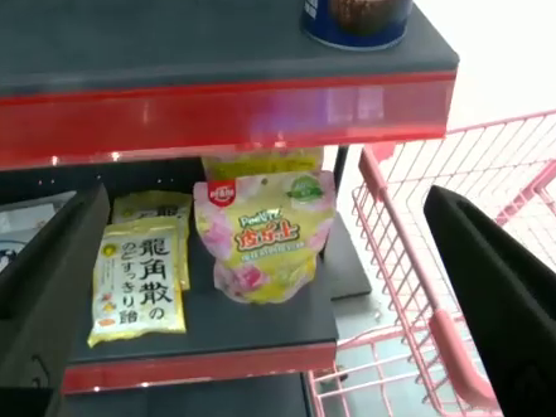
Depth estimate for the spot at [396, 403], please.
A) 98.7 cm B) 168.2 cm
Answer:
A
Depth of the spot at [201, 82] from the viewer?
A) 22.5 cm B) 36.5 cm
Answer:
A
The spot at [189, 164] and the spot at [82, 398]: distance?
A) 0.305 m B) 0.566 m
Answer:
B
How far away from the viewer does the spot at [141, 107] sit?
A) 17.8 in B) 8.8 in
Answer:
B
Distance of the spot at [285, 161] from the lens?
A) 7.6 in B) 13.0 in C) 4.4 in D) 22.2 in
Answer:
D
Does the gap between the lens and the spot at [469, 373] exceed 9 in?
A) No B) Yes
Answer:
B
